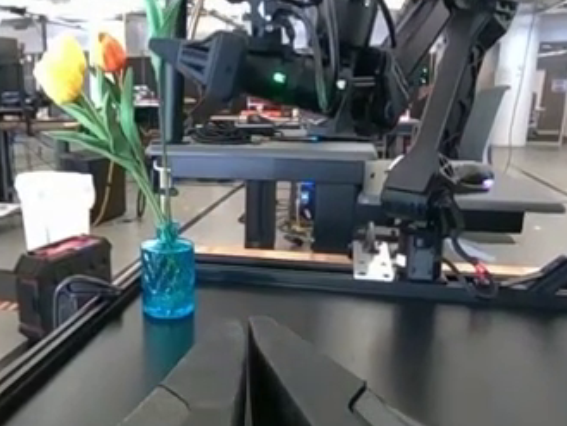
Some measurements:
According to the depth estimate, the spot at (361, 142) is 125.8 centimetres from the camera.
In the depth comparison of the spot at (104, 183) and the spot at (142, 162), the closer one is the spot at (142, 162).
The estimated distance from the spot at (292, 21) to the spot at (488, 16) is 27.7 centimetres.
